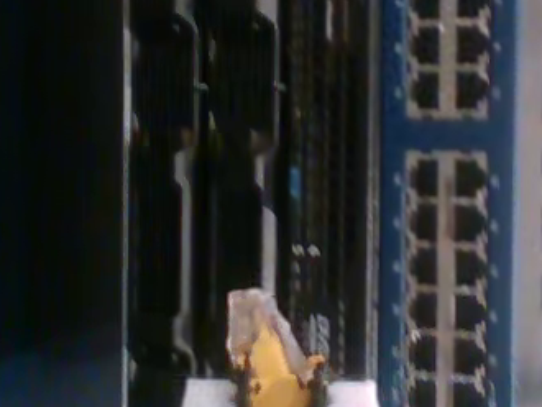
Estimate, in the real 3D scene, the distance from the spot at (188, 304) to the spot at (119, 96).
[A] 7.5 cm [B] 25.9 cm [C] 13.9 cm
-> [A] 7.5 cm
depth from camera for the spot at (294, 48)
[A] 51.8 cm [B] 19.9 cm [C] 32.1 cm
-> [C] 32.1 cm
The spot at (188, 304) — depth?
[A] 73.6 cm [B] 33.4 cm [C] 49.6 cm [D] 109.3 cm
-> [B] 33.4 cm
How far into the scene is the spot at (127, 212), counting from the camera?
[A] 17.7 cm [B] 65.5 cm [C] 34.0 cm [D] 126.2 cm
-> [C] 34.0 cm
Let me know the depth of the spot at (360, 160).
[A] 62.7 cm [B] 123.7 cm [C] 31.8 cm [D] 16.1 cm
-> [C] 31.8 cm
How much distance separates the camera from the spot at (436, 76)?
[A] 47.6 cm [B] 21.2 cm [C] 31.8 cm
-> [C] 31.8 cm
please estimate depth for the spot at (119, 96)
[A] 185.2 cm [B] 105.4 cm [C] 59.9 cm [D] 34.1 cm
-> [D] 34.1 cm
